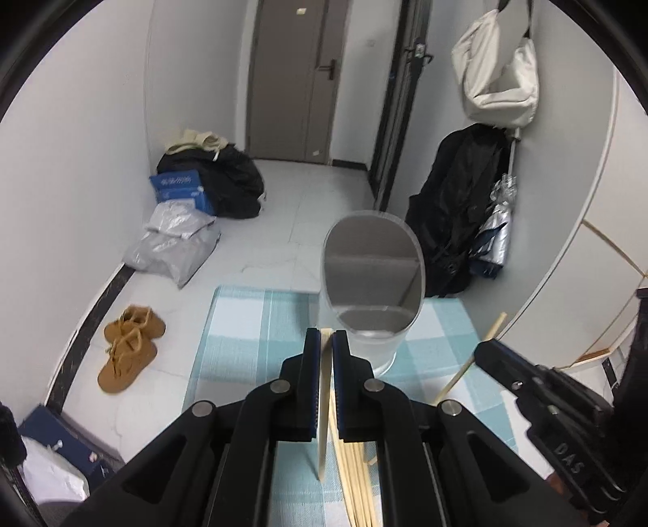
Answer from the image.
| camera-to-closed door located at (295, 77) distance (cm) | 175.5 |
| farther target (the frosted translucent cup located at (373, 345), the surface at (282, 78)) | surface at (282, 78) |
| range the teal checked cloth located at (251, 324) to the surface at (344, 477) (cm) | 24.3 |
| d(the closed door located at (295, 77), the black coat located at (457, 202)) (cm) | 220.7 |
| nearer to lens (the black coat located at (457, 202) / the teal checked cloth located at (251, 324)) | teal checked cloth |
